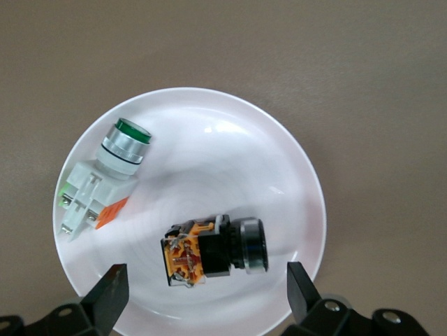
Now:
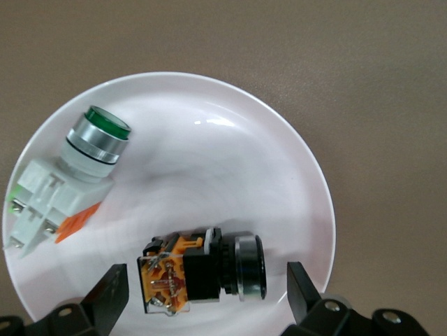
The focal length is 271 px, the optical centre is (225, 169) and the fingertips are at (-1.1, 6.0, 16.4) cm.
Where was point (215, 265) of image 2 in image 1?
[224, 243]
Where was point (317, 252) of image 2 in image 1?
[311, 233]
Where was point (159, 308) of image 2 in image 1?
[180, 281]
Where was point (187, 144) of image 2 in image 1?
[198, 145]
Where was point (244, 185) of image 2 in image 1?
[247, 178]
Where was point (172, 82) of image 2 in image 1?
[183, 96]
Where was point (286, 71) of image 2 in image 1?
[277, 80]
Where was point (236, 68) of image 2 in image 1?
[235, 80]
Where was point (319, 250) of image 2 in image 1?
[313, 232]
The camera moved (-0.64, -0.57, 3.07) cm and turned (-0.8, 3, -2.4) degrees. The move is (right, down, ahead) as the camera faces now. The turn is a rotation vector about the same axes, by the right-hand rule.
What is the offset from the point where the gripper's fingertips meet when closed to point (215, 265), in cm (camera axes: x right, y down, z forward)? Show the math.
Same point in image 1: (224, 243)
Lens distortion: small
With the camera's turn undone = (224, 243) rotated by (0.8, -3, 2.4) degrees = (207, 239)
Disparity in y = 239 - 265 = -26 px
Pixels from centre = 239 - 169 = 70 px
Depth = (focal length * move down - pixels from centre * move ahead) / disparity = (271 * (-0.57) - 70 * 3.07) / (-26) = (-154.47 - 214.9) / (-26) = -369.37 / (-26) = 14.2 cm
Right of the camera = (x - centre x) * depth / focal length = (215 - 225) * 14.2 / 271 = -0.5 cm
Down from the camera = (y - centre y) * depth / focal length = (265 - 169) * 14.2 / 271 = 5.0 cm
From the fingertips = (right, down, depth) - fingertips = (-0.5, 5.0, 14.2) - (-1.1, 6.0, 16.4) = (0.6, -1.0, -2.2) cm
Would closing now pinch that exact spot? maybe
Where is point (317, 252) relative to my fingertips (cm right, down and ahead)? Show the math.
Same point in image 1: (311, 233)
Lens distortion: small
With the camera's turn undone = (311, 233) rotated by (0.8, -3, 2.4) degrees = (293, 231)
Disparity in x = 293 - 317 = -24 px
Pixels from centre = 293 - 225 = 68 px
Depth = (focal length * move right - pixels from centre * move ahead) / disparity = (271 * (-0.64) - 68 * 3.07) / (-24) = (-173.44 - 208.76) / (-24) = -382.2 / (-24) = 15.9 cm
Right of the camera = (x - centre x) * depth / focal length = (317 - 225) * 15.9 / 271 = 5.4 cm
Down from the camera = (y - centre y) * depth / focal length = (252 - 169) * 15.9 / 271 = 4.9 cm
From the fingertips = (right, down, depth) - fingertips = (5.4, 4.9, 15.9) - (-1.1, 6.0, 16.4) = (6.5, -1.1, -0.5) cm
Would closing now pinch that exact spot? no
